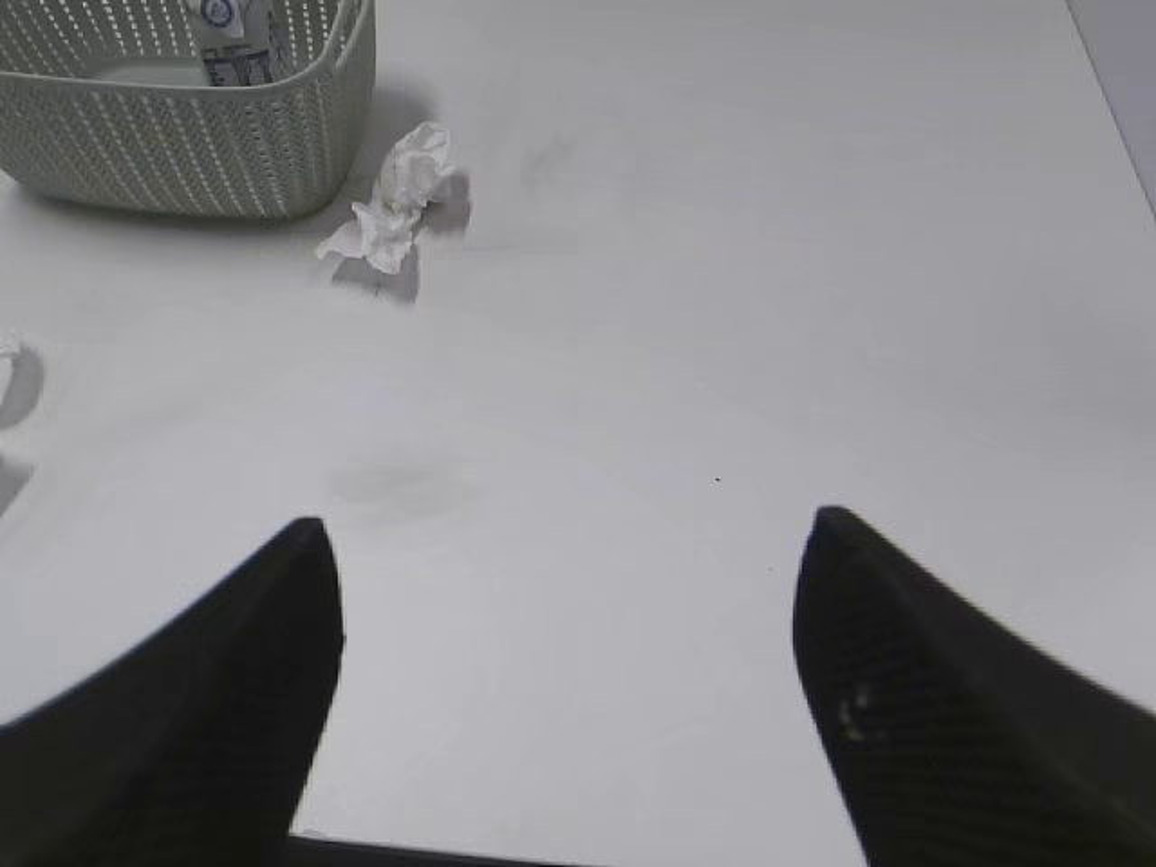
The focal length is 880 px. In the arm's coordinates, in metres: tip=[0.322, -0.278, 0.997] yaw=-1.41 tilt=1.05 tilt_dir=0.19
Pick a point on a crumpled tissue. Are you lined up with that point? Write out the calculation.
Crumpled tissue: at (391, 215)
Spot straight below the gripper: (593, 852)
Gap right in the image ≈ -0.094 m
Gap up in the image ≈ 0.292 m
Image right, in the arm's axes = (cos(yaw), sin(yaw)) = (cos(-1.41), sin(-1.41)) = (0.160, -0.987)
Image up, in the arm's axes = (-sin(yaw), cos(yaw)) = (0.987, 0.160)
Move = gap right × image right + gap up × image up = -0.094 × (0.160, -0.987) + 0.292 × (0.987, 0.160) = (0.273, 0.139) m
Goal = tip + move = (0.322, -0.278) + (0.273, 0.139) = (0.595, -0.139) m
Length of the move = √(0.273² + 0.139²) = 0.306 m
Lined up (within 0.02 m)? 0.306 ≥ 0.02, so no
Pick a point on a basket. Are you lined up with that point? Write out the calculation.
Basket: at (199, 136)
Spot straight below the gripper: (593, 852)
Gap right in the image ≈ -0.169 m
Gap up in the image ≈ 0.286 m
Image right, in the arm's axes = (cos(yaw), sin(yaw)) = (cos(-1.41), sin(-1.41)) = (0.160, -0.987)
Image up, in the arm's axes = (-sin(yaw), cos(yaw)) = (0.987, 0.160)
Move = gap right × image right + gap up × image up = -0.169 × (0.160, -0.987) + 0.286 × (0.987, 0.160) = (0.255, 0.213) m
Goal = tip + move = (0.322, -0.278) + (0.255, 0.213) = (0.577, -0.065) m
Length of the move = √(0.255² + 0.213²) = 0.332 m
Lined up (within 0.02 m)? 0.332 ≥ 0.02, so no
